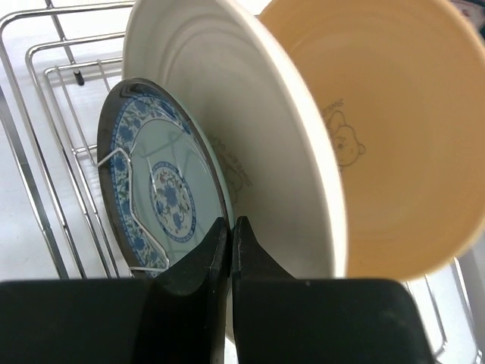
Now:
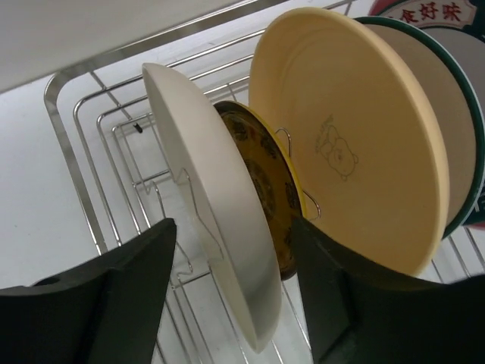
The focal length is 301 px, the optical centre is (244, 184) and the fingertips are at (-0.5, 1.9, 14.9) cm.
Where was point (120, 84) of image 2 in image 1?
[74, 10]
